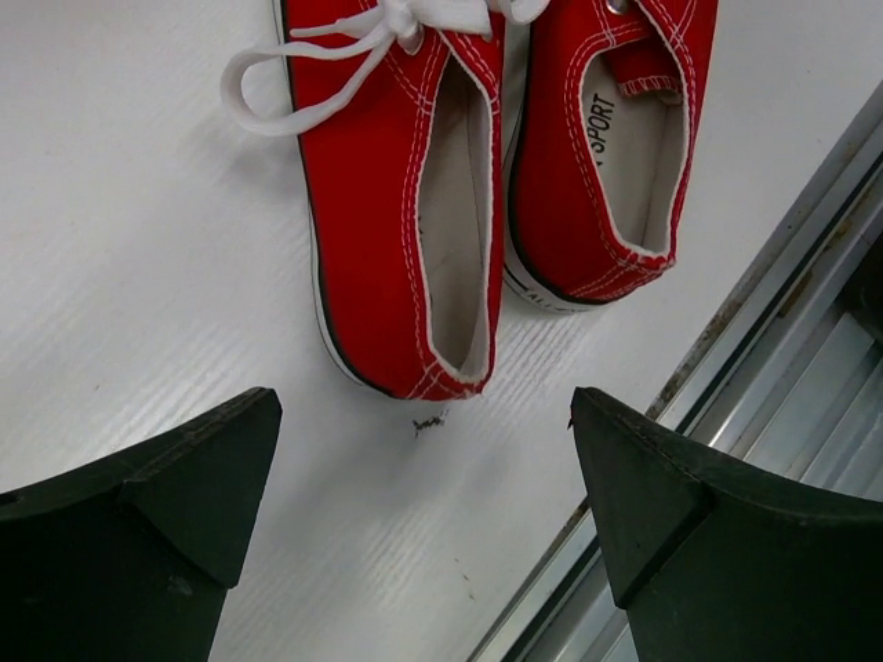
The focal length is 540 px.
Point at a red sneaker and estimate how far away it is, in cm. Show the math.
Location: (587, 251)
Edges: (519, 134), (690, 165)
Span in pixels = √((690 - 519)² + (165 - 134)²) = 174 px
Real span ≈ 5.8 cm
Depth = focal length × real span / span in pixels = 540 × 5.8 / 174 = 18.0 cm
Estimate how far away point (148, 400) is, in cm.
19.1
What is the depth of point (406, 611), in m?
0.205
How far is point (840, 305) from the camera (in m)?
0.255
